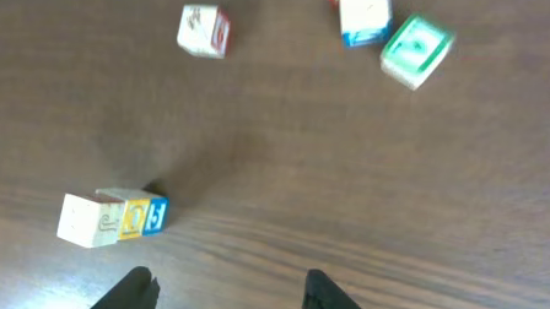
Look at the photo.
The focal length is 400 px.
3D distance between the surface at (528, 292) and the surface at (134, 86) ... 33 centimetres.
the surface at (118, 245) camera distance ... 35 centimetres.
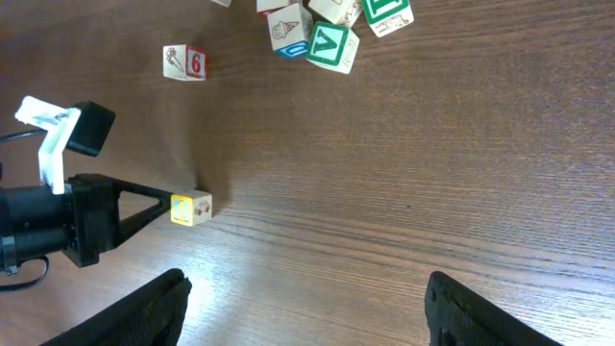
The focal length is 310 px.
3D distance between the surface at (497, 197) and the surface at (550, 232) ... 4 centimetres.
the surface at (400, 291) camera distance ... 27 centimetres.
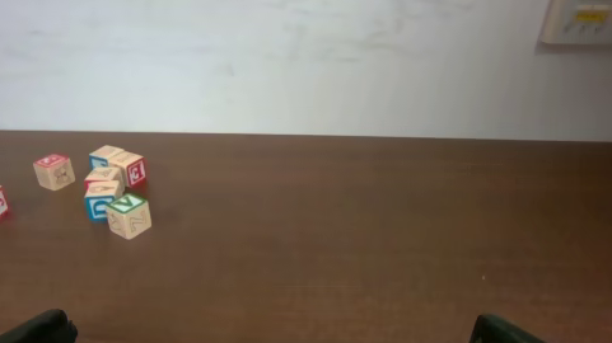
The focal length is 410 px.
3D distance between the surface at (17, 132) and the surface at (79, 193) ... 25 centimetres.
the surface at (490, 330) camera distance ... 9 centimetres.
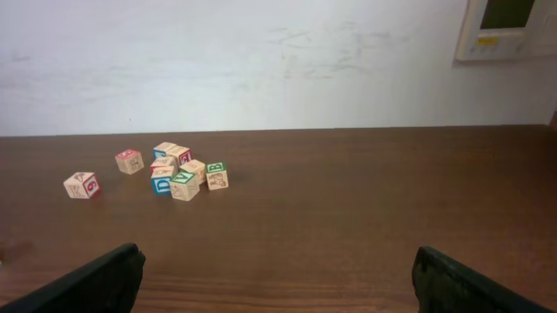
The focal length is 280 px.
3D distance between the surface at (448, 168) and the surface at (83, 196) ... 59 centimetres.
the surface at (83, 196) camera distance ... 43 centimetres.
